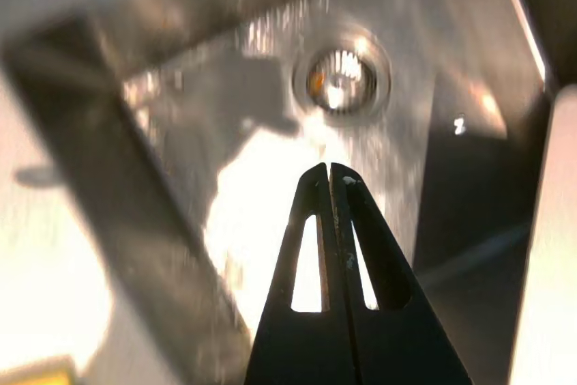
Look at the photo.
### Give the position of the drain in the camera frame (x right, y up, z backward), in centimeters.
(5.4, 13.5, -50.6)

